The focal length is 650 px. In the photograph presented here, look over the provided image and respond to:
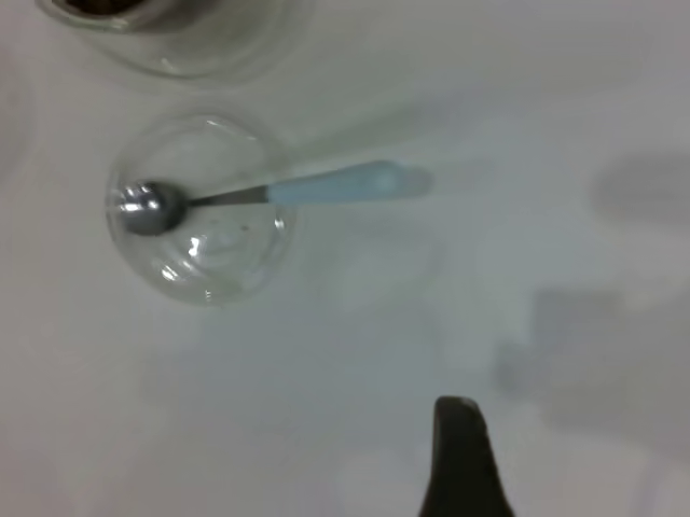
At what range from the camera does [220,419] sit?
32.1 centimetres

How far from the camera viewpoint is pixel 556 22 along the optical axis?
10.56 inches

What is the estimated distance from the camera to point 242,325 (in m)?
0.316

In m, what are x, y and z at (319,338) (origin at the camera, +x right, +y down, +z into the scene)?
(-0.009, 0.035, 0.304)

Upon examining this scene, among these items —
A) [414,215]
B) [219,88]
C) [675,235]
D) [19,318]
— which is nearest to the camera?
[675,235]

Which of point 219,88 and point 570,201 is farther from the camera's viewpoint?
point 219,88

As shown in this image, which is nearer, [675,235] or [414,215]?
[675,235]

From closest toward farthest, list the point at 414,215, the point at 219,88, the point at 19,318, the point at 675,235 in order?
the point at 675,235
the point at 414,215
the point at 219,88
the point at 19,318

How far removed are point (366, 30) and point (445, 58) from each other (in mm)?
38

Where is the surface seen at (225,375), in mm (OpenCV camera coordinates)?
(-55, 54, 319)

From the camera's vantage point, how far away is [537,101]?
0.271 metres

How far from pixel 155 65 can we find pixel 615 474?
278 mm

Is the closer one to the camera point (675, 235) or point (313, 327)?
point (675, 235)

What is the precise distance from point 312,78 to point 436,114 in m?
0.060

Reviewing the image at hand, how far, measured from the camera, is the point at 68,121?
340 millimetres

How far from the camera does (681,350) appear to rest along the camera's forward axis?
0.258 metres

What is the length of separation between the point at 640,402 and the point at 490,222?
0.306ft

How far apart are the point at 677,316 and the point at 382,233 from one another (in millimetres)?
123

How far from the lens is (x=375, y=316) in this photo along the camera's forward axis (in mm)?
295

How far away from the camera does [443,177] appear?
28.4cm

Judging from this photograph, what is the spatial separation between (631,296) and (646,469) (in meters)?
0.069

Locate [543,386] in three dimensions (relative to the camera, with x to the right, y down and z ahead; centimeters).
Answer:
(8.5, 5.1, 27.5)

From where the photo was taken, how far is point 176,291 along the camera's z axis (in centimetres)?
32.5
